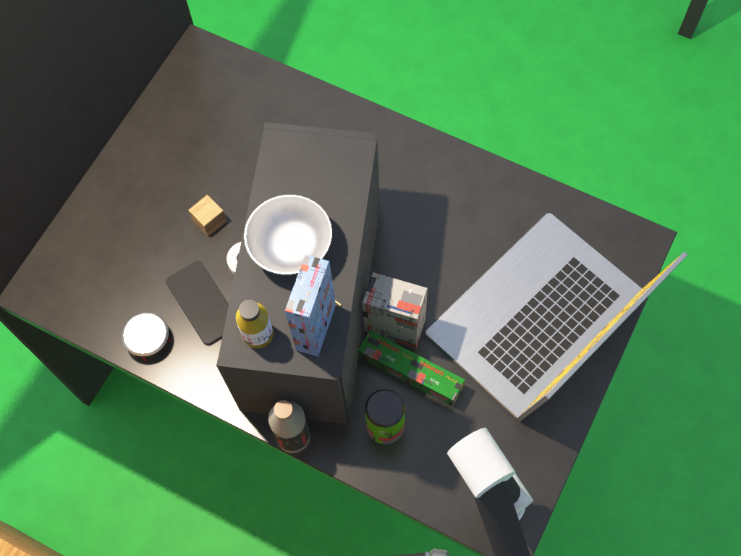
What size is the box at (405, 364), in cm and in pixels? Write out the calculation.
Actual span ≈ 19.2 cm
Endpoints: (362, 342), (458, 393)
Span in the image = √((458 − 362)² + (393 − 342)²) = 109 px
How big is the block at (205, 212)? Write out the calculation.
Actual span ≈ 6.1 cm
Endpoints: (197, 203), (218, 228)
Span in the image = √((218 − 197)² + (228 − 203)²) = 33 px
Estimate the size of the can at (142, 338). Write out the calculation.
Actual span ≈ 8.4 cm
Endpoints: (125, 347), (168, 326)
Span in the image = √((168 − 125)² + (347 − 326)²) = 48 px
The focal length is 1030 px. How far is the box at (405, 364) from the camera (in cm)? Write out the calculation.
Depth = focal length × actual span ÷ span in the image = 1030 × 19.2 ÷ 109 = 181.4 cm
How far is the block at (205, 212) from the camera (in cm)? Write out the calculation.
Depth = focal length × actual span ÷ span in the image = 1030 × 6.1 ÷ 33 = 190.4 cm
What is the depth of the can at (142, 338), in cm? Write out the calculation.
Depth = focal length × actual span ÷ span in the image = 1030 × 8.4 ÷ 48 = 180.2 cm
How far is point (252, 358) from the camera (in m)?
1.60
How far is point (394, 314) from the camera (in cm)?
175.1
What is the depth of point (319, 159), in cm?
173.9
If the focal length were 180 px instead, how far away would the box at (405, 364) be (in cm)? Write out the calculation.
Depth = focal length × actual span ÷ span in the image = 180 × 19.2 ÷ 109 = 31.7 cm
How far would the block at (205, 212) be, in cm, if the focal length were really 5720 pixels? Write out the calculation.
Depth = focal length × actual span ÷ span in the image = 5720 × 6.1 ÷ 33 = 1057.3 cm
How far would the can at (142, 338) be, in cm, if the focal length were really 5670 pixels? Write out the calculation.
Depth = focal length × actual span ÷ span in the image = 5670 × 8.4 ÷ 48 = 992.2 cm
